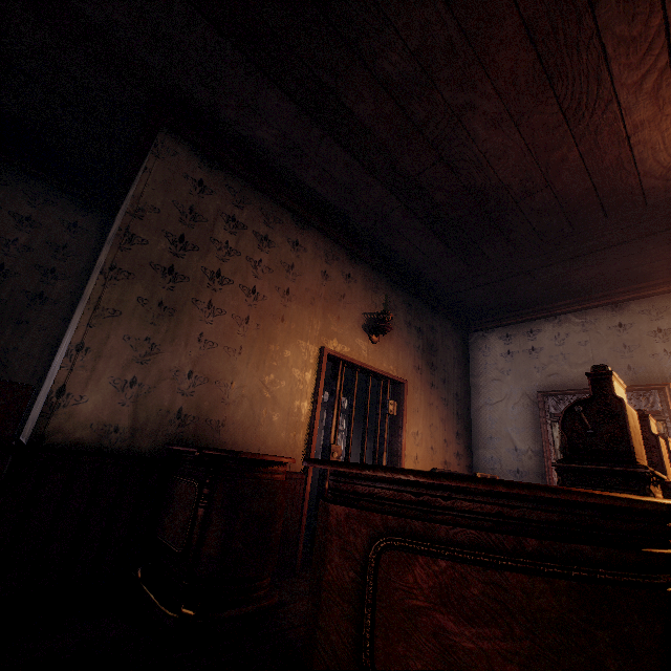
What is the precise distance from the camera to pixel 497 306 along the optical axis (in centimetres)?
604

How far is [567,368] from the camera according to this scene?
532 cm

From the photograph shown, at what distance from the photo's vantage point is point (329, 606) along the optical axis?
47.9 inches

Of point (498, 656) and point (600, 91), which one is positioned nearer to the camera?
point (498, 656)

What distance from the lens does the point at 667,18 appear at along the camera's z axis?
7.26ft

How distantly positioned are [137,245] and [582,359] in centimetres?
610

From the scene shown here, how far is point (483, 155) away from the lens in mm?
3291

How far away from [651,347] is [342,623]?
5.67 metres

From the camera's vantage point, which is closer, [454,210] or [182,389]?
[182,389]

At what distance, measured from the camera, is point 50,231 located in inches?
158

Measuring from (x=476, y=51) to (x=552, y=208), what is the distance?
2.02 m

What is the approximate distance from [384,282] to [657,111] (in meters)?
3.20

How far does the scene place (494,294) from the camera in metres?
5.65

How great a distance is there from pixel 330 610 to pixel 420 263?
181 inches

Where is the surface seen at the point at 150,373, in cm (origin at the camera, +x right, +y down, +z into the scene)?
(-147, 30, 267)

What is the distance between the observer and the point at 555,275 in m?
4.97

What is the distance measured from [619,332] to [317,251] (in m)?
4.63

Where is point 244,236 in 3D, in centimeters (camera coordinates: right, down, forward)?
(-96, -104, 354)

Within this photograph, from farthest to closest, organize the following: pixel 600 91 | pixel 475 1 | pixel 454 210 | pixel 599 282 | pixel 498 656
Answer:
pixel 599 282
pixel 454 210
pixel 600 91
pixel 475 1
pixel 498 656

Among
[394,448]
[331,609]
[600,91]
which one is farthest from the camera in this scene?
[394,448]

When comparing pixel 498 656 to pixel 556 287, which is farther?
pixel 556 287

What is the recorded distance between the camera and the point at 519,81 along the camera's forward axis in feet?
8.71

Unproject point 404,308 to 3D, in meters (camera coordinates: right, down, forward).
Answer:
(1.10, -0.43, 5.36)
